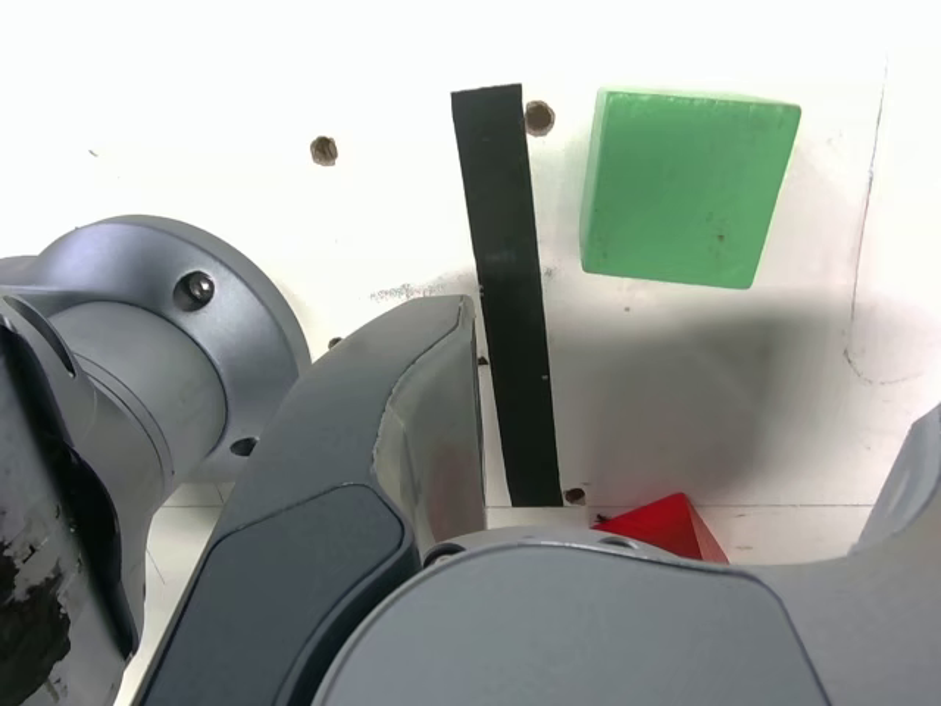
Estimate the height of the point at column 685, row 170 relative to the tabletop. 4 cm
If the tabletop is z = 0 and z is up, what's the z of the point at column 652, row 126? 4 cm
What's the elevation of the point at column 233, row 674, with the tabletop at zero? 14 cm
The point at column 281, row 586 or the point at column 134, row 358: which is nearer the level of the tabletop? The point at column 134, row 358
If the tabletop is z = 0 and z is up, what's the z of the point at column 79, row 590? 9 cm
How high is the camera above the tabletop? 17 cm
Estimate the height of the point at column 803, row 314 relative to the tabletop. 0 cm
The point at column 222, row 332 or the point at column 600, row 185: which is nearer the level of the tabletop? The point at column 222, row 332
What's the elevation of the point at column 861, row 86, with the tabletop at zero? 0 cm
